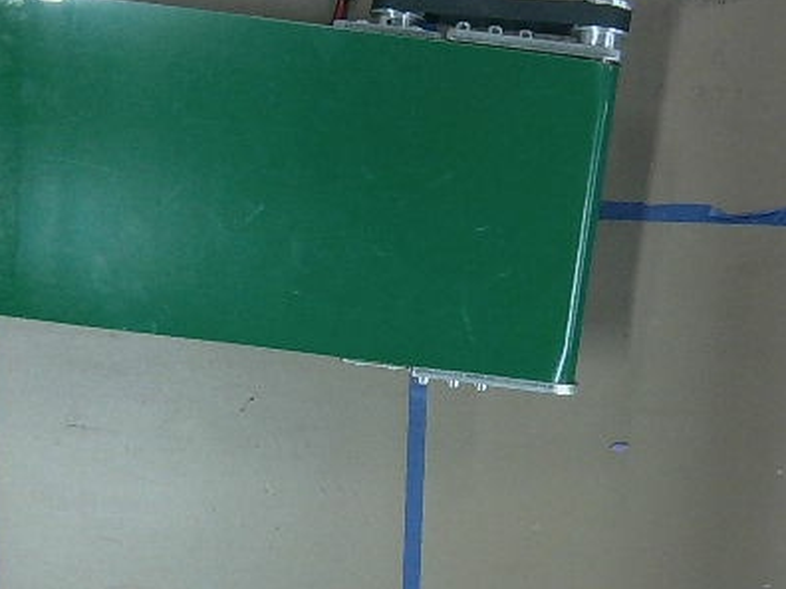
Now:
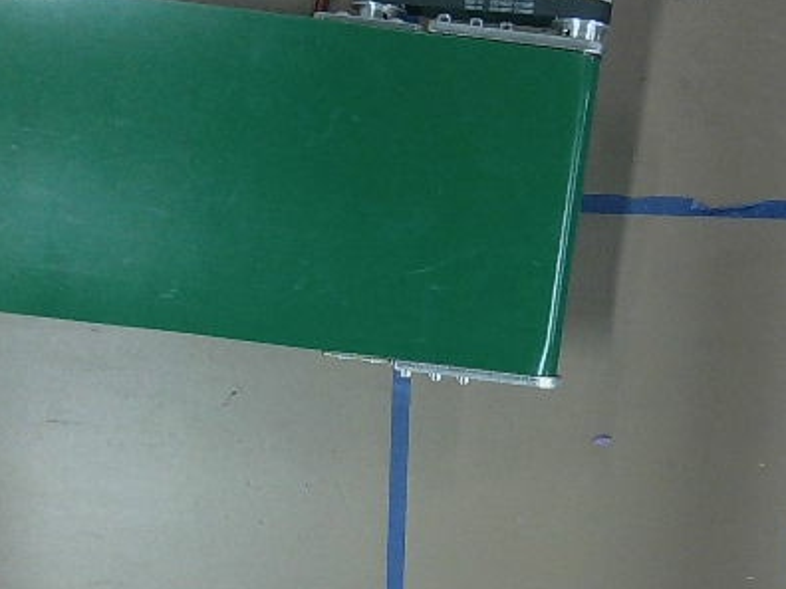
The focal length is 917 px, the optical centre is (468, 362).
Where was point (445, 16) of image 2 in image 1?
[464, 24]
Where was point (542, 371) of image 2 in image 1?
[560, 379]
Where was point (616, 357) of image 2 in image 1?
[633, 364]
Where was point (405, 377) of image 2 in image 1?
[423, 384]
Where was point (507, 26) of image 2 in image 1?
[526, 34]
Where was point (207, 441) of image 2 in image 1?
[224, 446]
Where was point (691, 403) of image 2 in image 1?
[708, 410]
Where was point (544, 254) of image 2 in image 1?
[562, 262]
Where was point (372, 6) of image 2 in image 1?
[391, 15]
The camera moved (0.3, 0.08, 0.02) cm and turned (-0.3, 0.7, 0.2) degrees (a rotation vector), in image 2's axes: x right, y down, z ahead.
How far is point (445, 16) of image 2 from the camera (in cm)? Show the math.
In image 1: (464, 24)
Lens distortion: small
With the camera's turn undone = (464, 24) rotated by (0.3, -0.7, -0.2) degrees = (452, 19)
Parallax in x = 452 - 445 = 7 px, too small to triangulate
Depth ≈ 41.8 cm
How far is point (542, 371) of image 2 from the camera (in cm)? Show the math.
In image 1: (560, 379)
Lens distortion: small
With the camera's turn undone = (560, 379) rotated by (0.3, -0.7, -0.2) degrees = (549, 374)
Parallax in x = 549 - 542 = 7 px, too small to triangulate
Depth ≈ 43.9 cm
